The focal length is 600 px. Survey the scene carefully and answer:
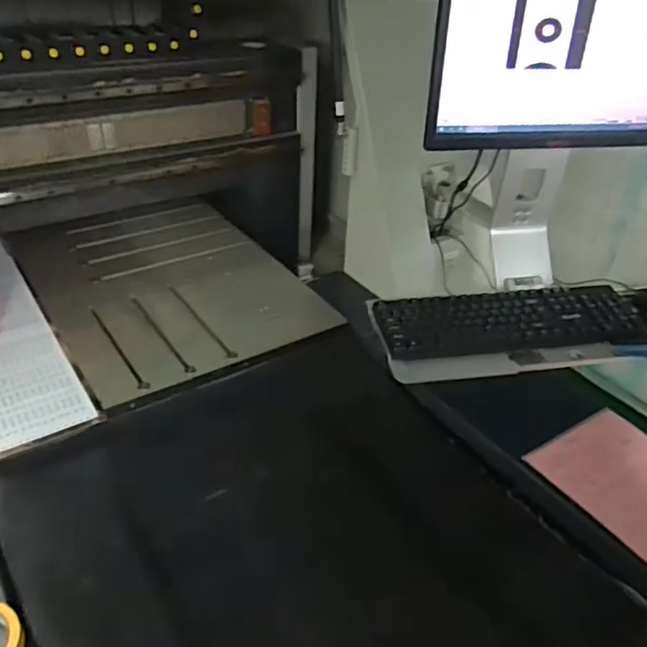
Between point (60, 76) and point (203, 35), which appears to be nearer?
point (60, 76)

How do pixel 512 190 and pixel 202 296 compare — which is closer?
pixel 512 190

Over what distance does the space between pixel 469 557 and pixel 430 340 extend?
13.29 inches

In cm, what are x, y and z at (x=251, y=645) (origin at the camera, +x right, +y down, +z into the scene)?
(-7.9, 35.5, 64.5)

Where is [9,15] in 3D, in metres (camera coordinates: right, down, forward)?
(-0.537, -0.526, 1.071)

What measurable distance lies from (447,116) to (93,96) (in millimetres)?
690

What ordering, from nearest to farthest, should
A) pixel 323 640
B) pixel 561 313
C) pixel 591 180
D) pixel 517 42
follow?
pixel 323 640
pixel 517 42
pixel 561 313
pixel 591 180

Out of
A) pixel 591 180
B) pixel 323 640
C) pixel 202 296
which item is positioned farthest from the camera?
pixel 591 180

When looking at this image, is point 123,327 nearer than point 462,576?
No

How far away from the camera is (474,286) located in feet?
4.236

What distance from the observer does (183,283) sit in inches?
48.62

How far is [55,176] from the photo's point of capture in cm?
119.5

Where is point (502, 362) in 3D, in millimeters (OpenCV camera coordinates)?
(273, 60, 898)

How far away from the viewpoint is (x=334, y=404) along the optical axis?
998mm

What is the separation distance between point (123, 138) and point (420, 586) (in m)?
1.003

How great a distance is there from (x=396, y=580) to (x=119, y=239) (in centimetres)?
85.9

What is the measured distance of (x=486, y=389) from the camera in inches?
35.85

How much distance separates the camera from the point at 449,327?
3.029 ft

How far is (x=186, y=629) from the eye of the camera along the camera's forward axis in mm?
665

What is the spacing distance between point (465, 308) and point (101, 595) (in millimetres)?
654

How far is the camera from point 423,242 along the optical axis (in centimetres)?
122.0

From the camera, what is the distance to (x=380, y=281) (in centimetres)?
121.9

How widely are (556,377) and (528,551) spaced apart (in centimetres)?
26.1
